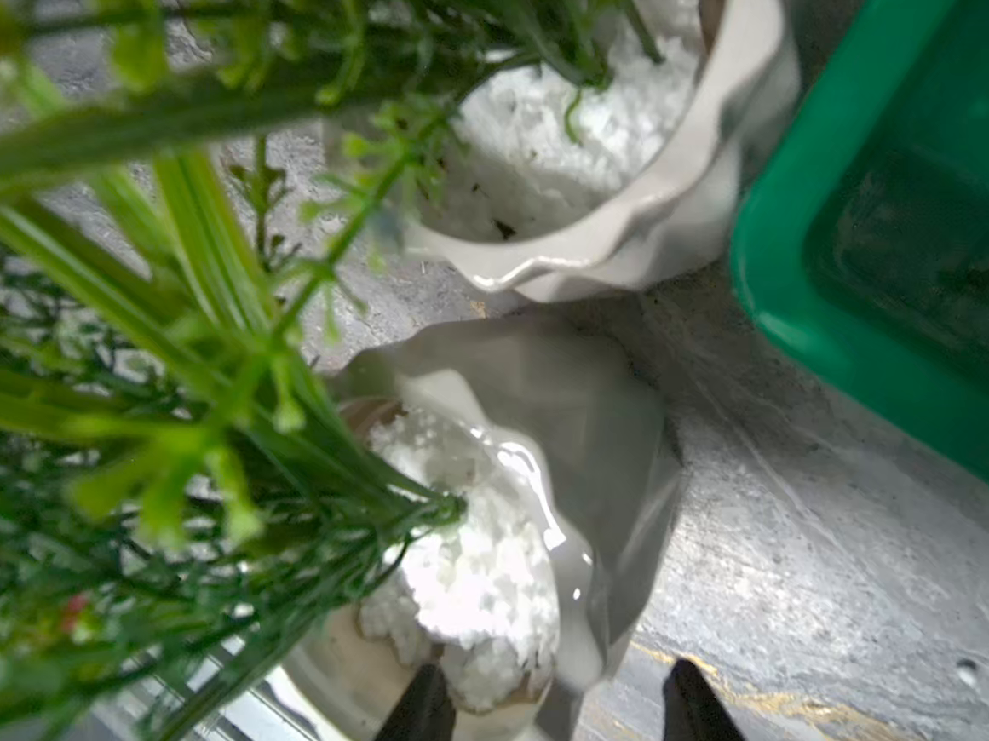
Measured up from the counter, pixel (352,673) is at 69 millimetres.
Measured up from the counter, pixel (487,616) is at 59 millimetres.
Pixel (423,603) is 58 millimetres above the counter.
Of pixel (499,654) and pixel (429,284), pixel (499,654) is higher.
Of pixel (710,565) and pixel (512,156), pixel (710,565) is lower.
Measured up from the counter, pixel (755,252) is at 61 millimetres.
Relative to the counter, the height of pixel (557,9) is 73 millimetres.
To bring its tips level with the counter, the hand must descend 82 millimetres.
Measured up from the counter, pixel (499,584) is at 59 millimetres.
